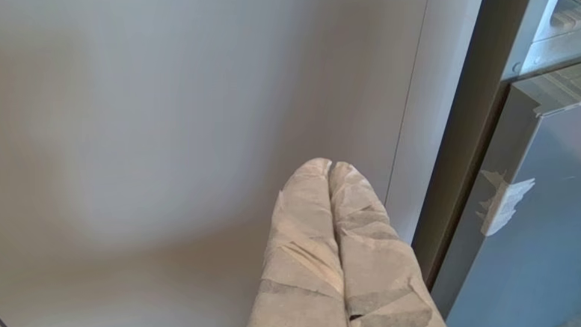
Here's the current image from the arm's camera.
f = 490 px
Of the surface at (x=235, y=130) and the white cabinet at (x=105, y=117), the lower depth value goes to the white cabinet at (x=105, y=117).
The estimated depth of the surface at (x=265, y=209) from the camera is 22 inches.
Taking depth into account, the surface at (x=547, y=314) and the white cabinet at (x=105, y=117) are 41 inches apart.
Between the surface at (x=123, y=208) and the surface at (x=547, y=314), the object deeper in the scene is the surface at (x=547, y=314).
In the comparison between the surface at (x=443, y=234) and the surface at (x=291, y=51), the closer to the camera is the surface at (x=291, y=51).
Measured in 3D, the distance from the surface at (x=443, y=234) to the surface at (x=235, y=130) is 17 inches.
